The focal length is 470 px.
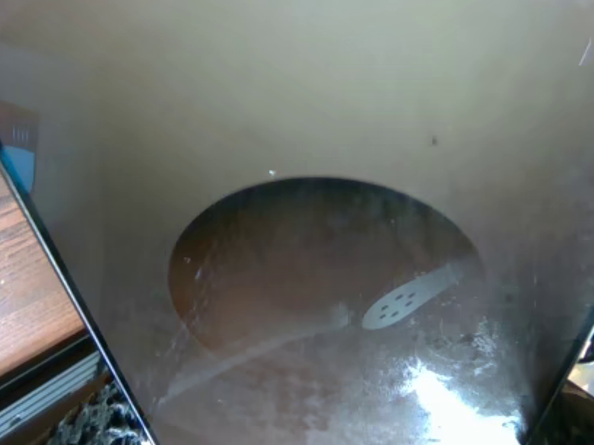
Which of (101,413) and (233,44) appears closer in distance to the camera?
(233,44)

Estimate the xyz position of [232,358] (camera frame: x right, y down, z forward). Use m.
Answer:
(-0.010, 0.021, 0.075)

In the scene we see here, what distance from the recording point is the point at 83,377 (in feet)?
1.111

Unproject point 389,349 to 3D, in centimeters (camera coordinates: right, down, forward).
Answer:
(1.4, 1.9, 7.0)

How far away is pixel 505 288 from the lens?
62 millimetres

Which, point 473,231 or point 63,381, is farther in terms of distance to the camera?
point 63,381

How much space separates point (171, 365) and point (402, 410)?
0.125ft

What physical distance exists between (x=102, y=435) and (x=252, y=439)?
0.025 m

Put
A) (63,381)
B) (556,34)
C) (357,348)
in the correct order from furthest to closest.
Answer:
(63,381), (357,348), (556,34)

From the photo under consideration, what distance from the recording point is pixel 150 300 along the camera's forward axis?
0.070 meters

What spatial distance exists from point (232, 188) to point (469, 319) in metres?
0.037

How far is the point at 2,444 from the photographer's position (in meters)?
0.067

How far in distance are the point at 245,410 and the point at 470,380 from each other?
0.038 m

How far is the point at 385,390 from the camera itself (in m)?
0.074

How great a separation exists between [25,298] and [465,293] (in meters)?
0.244

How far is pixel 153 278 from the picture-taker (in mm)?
68

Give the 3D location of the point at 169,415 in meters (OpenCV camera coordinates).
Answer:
(-0.022, 0.034, 0.084)

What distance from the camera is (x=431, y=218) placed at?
0.058m

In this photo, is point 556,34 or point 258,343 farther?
point 258,343

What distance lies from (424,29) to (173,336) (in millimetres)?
55

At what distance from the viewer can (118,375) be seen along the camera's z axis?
82mm

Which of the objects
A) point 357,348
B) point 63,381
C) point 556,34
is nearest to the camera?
point 556,34

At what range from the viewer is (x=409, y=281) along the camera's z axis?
6.4 cm
